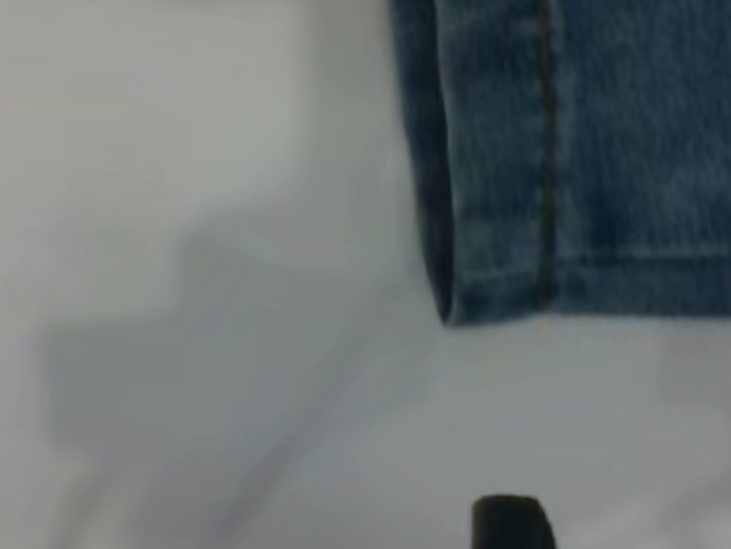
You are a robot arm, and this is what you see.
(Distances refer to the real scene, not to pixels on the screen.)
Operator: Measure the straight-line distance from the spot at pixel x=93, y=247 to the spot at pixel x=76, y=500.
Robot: Approximately 4.7 centimeters.
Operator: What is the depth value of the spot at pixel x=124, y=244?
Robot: Approximately 20.2 centimeters.
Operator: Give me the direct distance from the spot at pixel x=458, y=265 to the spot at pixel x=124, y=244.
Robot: Approximately 5.8 centimeters.
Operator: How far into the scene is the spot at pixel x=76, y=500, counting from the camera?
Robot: Approximately 21.1 centimeters.
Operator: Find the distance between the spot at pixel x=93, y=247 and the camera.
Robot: Approximately 20.1 centimeters.
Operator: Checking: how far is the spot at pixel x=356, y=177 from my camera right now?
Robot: Approximately 20.1 centimeters.
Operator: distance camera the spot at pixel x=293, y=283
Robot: Approximately 20.6 centimeters.
